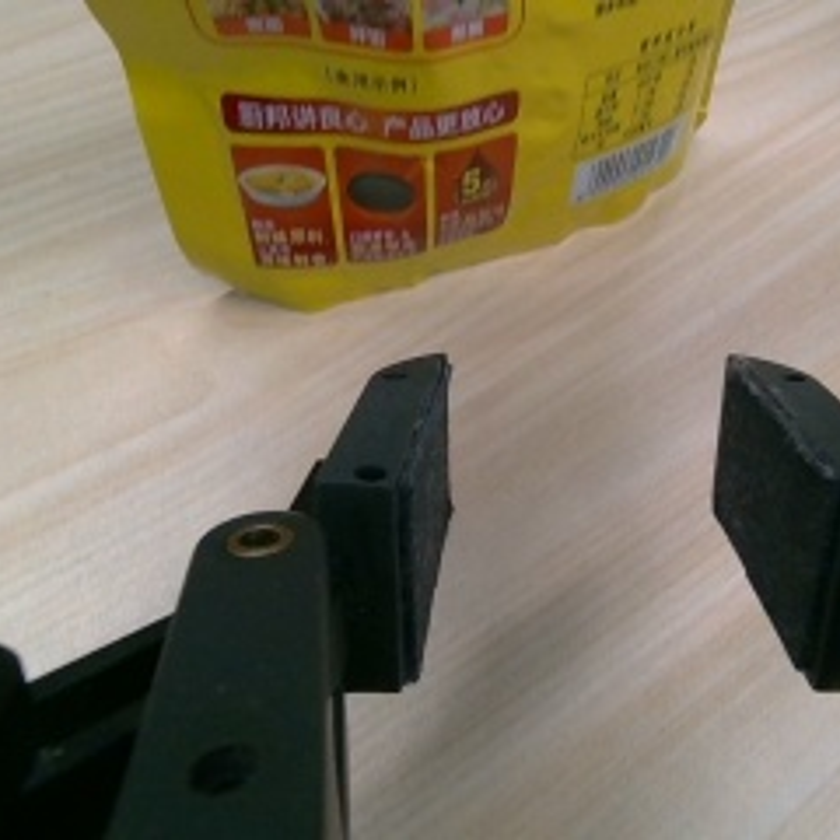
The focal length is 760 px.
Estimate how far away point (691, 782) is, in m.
0.12
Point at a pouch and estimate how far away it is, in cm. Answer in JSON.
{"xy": [404, 141], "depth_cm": 13.5}
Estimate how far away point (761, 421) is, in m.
0.09
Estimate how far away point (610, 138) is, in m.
0.16
